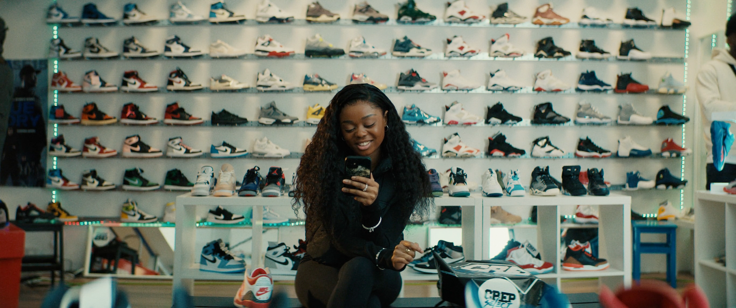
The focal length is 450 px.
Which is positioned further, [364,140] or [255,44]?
[255,44]

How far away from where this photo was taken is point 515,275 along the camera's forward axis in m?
1.47

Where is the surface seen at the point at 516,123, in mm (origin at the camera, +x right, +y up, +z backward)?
(1334, 275, -4020)

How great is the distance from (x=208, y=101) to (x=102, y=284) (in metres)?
3.62

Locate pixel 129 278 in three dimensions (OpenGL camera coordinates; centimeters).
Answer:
(-198, -103, -371)

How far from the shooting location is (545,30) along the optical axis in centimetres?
423

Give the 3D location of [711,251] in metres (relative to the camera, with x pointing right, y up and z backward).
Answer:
(2.03, -0.58, -2.64)

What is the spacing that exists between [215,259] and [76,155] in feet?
7.83

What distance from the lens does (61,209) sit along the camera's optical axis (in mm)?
3971

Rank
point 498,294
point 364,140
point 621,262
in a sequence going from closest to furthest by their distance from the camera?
point 498,294, point 364,140, point 621,262

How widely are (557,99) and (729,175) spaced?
5.11ft

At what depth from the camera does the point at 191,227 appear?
2.56 metres

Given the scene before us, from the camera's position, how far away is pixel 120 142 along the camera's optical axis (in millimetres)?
4176

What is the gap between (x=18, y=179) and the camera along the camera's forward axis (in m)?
4.12

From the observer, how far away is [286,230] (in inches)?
153

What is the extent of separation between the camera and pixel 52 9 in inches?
159

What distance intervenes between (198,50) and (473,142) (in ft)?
8.75

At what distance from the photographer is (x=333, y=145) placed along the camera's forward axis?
5.65 feet

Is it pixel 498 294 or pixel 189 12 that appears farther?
pixel 189 12

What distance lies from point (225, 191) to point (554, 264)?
1.92 metres

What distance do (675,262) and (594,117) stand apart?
1354mm

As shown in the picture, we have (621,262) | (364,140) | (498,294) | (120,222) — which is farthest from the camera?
(120,222)

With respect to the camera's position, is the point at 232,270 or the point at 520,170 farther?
the point at 520,170
